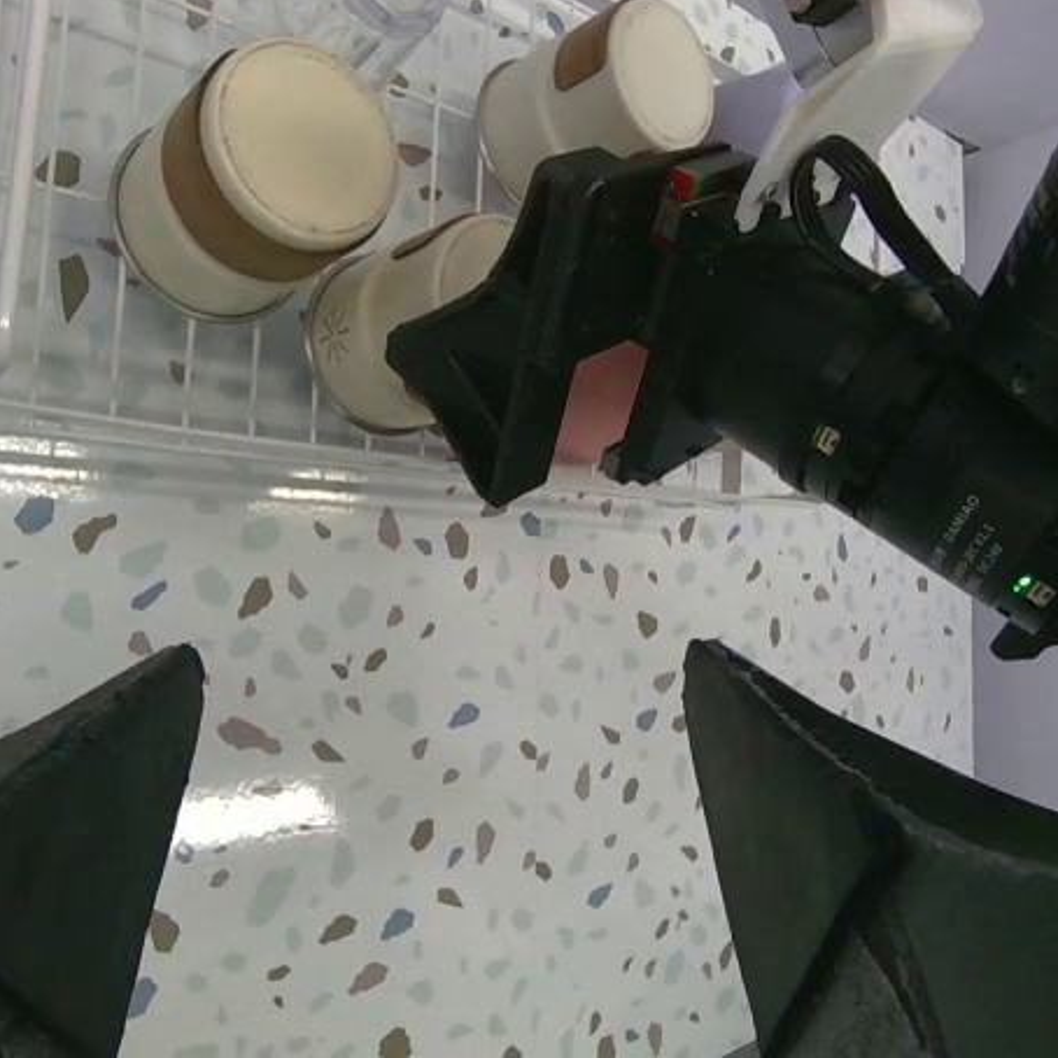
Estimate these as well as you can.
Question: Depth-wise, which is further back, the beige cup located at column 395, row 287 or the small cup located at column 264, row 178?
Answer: the beige cup

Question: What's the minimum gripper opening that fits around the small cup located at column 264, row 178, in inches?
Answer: about 2.5 inches

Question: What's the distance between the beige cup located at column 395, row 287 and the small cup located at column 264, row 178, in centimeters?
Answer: about 6.7 centimeters

